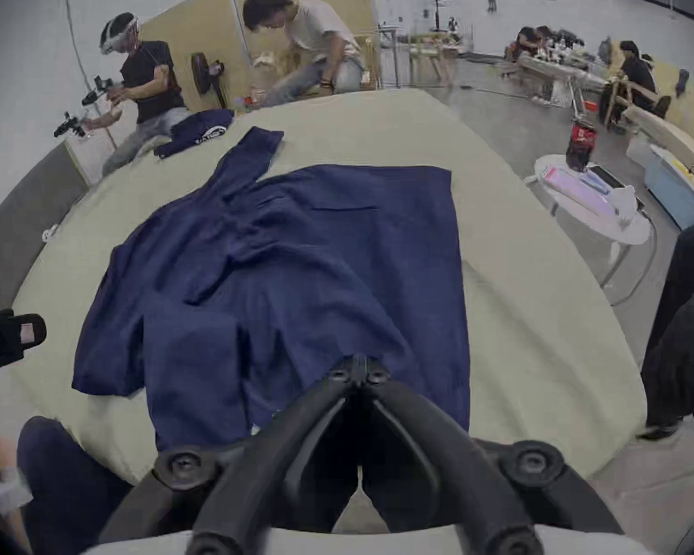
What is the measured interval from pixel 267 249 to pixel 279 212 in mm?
64

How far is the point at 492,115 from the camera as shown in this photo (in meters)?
1.664

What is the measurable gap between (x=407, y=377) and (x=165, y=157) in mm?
1087

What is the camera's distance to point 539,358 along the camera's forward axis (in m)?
0.187

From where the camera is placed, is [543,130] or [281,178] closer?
[281,178]

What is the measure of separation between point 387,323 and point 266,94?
4.540ft

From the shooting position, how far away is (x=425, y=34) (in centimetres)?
186.7

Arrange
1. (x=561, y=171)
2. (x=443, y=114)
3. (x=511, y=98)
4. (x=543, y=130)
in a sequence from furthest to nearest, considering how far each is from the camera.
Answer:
(x=511, y=98) → (x=543, y=130) → (x=443, y=114) → (x=561, y=171)

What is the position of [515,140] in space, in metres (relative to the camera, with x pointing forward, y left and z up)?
(1.342, -1.190, 0.943)

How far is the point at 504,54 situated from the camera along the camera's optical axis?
4.221 meters

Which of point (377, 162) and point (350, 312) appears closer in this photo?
point (350, 312)

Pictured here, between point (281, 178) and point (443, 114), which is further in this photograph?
point (443, 114)

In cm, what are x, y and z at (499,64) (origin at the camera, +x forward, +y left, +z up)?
(387.6, -372.4, 510.9)

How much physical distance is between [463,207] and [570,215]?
222 mm

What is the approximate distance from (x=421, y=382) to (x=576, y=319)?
18.7 cm

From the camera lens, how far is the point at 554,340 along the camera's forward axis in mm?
192

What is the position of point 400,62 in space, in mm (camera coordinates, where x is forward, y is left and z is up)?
(2444, -682, 2793)

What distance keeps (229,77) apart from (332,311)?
2135mm

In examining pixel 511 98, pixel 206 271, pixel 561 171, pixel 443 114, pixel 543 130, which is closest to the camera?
pixel 206 271

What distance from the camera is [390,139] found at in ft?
1.569

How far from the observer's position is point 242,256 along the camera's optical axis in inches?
11.81

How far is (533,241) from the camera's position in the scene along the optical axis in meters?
0.265

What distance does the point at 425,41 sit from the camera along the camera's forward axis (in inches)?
76.95
